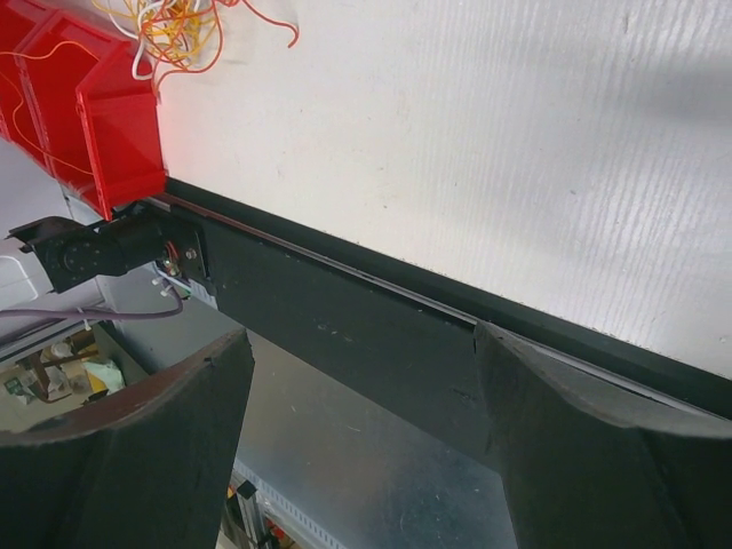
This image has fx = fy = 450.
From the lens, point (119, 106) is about 435 mm away.
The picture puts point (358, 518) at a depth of 579 mm.
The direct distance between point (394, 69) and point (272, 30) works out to 114 mm.
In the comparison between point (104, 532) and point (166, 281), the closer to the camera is point (104, 532).
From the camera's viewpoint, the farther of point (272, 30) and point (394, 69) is point (272, 30).
